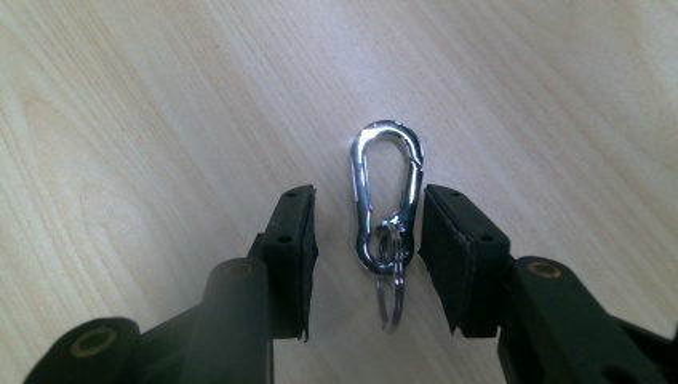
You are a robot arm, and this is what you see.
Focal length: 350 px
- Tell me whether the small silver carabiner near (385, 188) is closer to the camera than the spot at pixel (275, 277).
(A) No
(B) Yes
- A
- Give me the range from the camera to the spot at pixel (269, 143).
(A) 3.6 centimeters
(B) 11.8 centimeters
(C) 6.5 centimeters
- B
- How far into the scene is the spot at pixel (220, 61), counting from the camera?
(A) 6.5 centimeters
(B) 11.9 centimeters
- B
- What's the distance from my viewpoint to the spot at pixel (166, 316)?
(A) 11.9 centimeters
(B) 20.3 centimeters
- A
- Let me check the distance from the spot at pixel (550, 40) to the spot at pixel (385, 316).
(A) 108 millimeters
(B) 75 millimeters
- A
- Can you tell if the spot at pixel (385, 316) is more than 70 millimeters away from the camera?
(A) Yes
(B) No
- A
